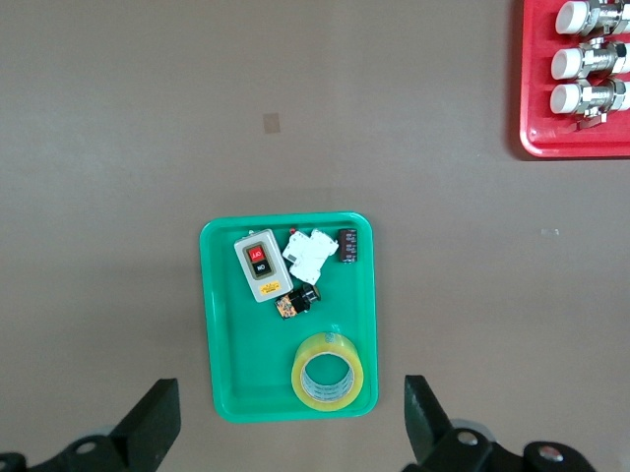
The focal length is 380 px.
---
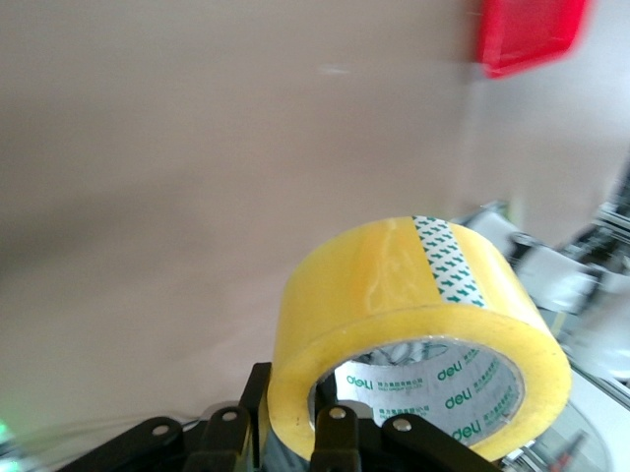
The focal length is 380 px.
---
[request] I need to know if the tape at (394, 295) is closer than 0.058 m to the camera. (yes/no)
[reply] no
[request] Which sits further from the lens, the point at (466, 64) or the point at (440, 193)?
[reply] The point at (440, 193) sits farther back.
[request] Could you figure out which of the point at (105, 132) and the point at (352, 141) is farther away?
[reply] The farther one is the point at (352, 141).
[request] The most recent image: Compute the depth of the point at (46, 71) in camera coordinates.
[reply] Roughly 0.375 m from the viewpoint.
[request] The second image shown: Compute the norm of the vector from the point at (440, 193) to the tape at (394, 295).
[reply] It's about 0.716 m.
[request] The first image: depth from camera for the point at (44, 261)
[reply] 0.608 m, roughly.
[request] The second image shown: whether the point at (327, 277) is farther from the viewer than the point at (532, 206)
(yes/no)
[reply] no
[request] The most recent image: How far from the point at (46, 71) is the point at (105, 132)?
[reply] The distance is about 0.074 m.
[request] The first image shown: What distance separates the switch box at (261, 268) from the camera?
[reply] 0.562 m or so.
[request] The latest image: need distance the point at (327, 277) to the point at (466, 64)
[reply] My estimate is 0.656 m.
